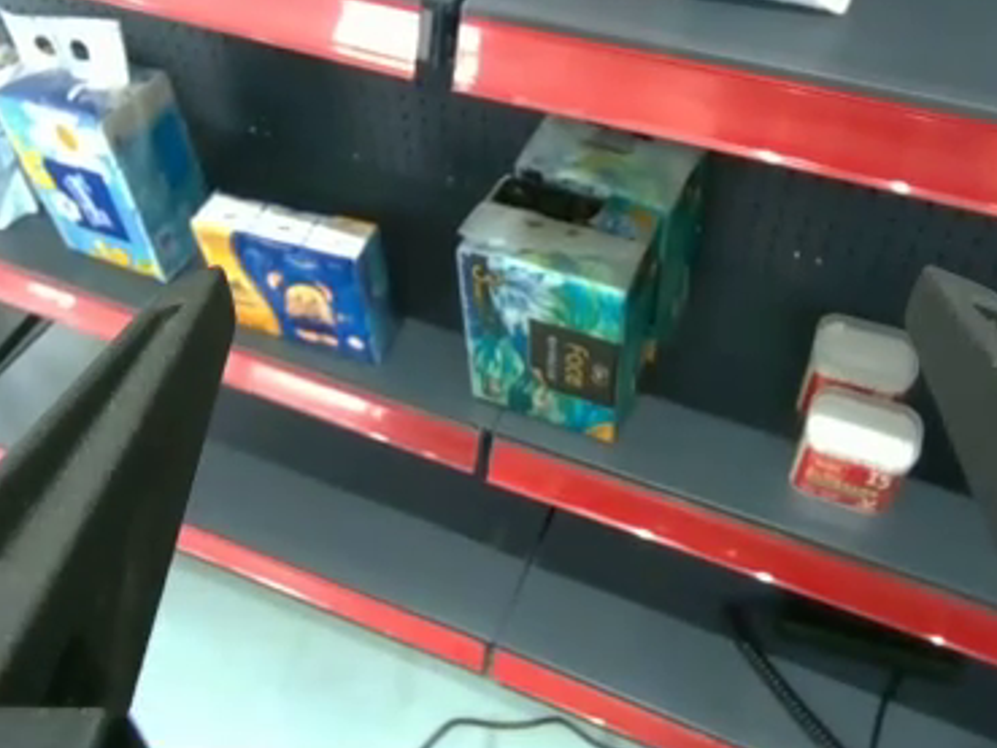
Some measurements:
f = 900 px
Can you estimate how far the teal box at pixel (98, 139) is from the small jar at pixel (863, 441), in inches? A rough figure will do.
25 inches
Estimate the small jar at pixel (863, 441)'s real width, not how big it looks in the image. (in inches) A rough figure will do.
3 inches
